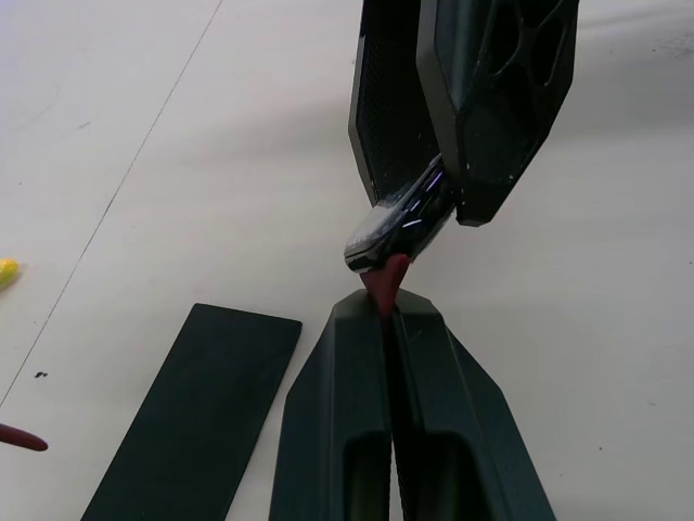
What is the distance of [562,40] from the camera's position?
0.242ft

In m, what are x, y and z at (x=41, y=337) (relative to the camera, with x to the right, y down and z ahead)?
(-0.159, 0.038, 0.226)

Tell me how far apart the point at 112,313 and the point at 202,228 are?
0.208 feet

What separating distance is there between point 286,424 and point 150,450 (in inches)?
5.26

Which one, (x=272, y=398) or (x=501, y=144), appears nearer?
(x=501, y=144)

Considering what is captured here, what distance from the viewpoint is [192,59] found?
0.356m

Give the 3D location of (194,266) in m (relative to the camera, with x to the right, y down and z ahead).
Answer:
(-0.076, 0.001, 0.222)

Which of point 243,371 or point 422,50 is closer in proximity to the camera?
point 422,50

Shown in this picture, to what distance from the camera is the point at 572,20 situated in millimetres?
73

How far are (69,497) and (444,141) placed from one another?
192 mm

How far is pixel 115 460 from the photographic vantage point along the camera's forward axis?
6.64 inches

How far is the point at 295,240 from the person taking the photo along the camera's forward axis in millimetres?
212

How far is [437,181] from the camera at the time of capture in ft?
0.254

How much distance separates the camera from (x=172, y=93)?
1.091ft

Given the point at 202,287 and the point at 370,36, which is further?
the point at 202,287

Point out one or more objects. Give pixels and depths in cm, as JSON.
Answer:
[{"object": "strap", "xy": [386, 284], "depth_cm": 8.0}]

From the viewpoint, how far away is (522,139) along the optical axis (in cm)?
7.4
